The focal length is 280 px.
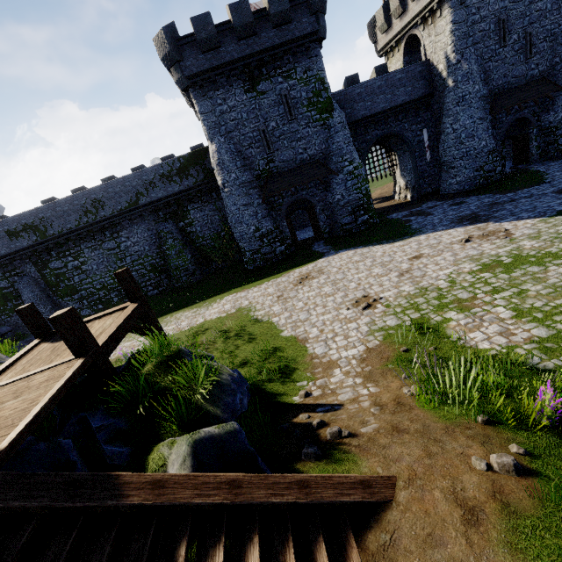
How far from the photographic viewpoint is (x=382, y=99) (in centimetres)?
2430

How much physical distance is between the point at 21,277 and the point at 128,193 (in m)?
12.3

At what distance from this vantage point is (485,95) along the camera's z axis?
22.3m

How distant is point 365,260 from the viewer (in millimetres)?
16250

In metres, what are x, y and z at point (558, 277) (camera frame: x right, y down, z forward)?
(9.21, -0.10, 9.34)

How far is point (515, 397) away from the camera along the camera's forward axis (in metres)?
6.01

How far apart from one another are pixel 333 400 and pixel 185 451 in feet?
13.9

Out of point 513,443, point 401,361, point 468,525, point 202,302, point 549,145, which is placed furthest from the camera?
point 549,145

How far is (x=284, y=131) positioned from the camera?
70.4ft

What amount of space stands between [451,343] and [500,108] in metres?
24.3

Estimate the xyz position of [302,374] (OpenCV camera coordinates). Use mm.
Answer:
(701, 3047, 9156)

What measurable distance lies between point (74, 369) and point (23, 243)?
26.2m

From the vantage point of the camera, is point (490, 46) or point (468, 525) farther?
point (490, 46)

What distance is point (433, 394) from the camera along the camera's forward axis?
6430 mm

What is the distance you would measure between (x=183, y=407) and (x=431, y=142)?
1215 inches

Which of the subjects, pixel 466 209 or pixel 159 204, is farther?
pixel 159 204

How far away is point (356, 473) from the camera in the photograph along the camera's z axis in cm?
429

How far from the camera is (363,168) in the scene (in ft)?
75.8

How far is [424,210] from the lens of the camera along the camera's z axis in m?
22.9

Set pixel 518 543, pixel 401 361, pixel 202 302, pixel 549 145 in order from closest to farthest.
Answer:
pixel 518 543 < pixel 401 361 < pixel 202 302 < pixel 549 145

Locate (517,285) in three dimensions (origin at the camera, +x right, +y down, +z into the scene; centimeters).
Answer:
(814, 17, 966)

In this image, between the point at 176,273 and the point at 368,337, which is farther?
the point at 176,273

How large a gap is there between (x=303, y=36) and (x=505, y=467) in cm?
2487
